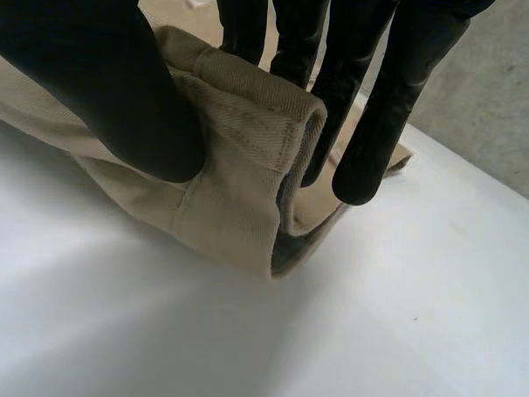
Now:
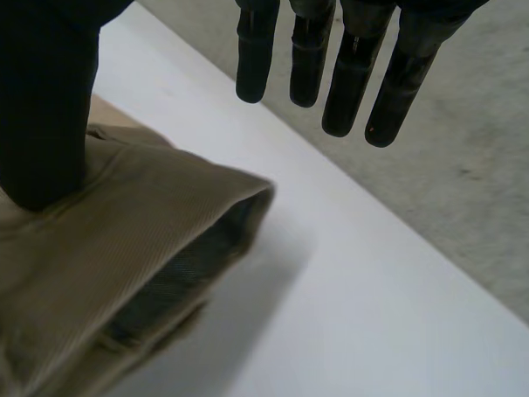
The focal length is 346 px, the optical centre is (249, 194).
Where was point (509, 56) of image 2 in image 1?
out of view
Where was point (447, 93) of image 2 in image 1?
out of view
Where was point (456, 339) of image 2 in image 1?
out of view
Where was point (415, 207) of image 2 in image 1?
out of view
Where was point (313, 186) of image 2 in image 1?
out of view
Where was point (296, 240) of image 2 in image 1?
out of view
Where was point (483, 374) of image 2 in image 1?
out of view
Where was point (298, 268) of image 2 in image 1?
out of view
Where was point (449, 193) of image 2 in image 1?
out of view
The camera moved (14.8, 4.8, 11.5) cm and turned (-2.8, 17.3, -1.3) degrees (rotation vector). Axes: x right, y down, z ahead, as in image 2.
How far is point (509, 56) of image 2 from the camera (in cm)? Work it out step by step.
In image 1: out of view, so can't triangulate
Estimated depth ~ 43.0 cm
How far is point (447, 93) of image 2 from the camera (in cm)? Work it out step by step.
In image 1: out of view, so can't triangulate
Estimated depth ~ 46.6 cm
